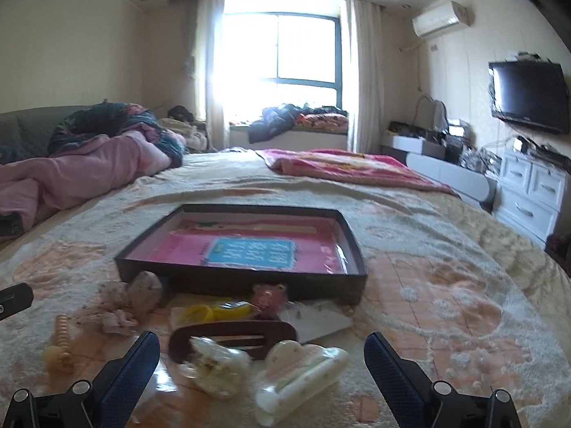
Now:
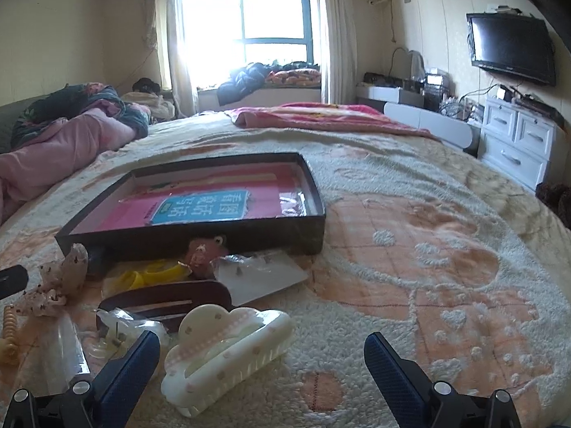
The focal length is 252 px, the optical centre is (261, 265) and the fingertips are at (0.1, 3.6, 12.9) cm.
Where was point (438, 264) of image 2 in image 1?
[450, 317]
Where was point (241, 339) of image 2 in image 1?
[314, 367]
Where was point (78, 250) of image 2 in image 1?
[152, 278]
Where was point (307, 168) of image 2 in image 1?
[348, 229]
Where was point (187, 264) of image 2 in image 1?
[255, 305]
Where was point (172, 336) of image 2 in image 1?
[254, 363]
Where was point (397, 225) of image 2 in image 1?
[419, 283]
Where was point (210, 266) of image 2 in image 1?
[275, 308]
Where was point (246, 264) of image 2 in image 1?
[304, 310]
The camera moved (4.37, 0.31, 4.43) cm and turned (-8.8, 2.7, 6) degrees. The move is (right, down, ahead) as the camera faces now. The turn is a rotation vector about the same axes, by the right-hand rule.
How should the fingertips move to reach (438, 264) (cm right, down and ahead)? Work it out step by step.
Match in image 1: (450, 317)
Lens distortion: too large to triangulate
Depth by eye ≈ 19.3 cm
Right of the camera ≈ 16.5 cm
Down from the camera ≈ 0.0 cm
From the fingertips = (right, down, depth) - fingertips = (16.5, 0.0, 19.3) - (0.1, 3.6, 12.9) = (16.4, -3.6, 6.4) cm
Would closing now pinch that exact spot? no
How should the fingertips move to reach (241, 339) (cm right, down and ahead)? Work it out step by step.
Match in image 1: (314, 367)
Lens distortion: too large to triangulate
Depth by eye ≈ 12.3 cm
Right of the camera = (x - centre x) * depth / focal length = (241 - 261) * 12.3 / 252 = -1.0 cm
Down from the camera = (y - centre y) * depth / focal length = (339 - 265) * 12.3 / 252 = 3.6 cm
From the fingertips = (right, down, depth) - fingertips = (-1.0, 3.6, 12.3) - (0.1, 3.6, 12.9) = (-1.1, 0.0, -0.6) cm
Would closing now pinch that exact spot? yes
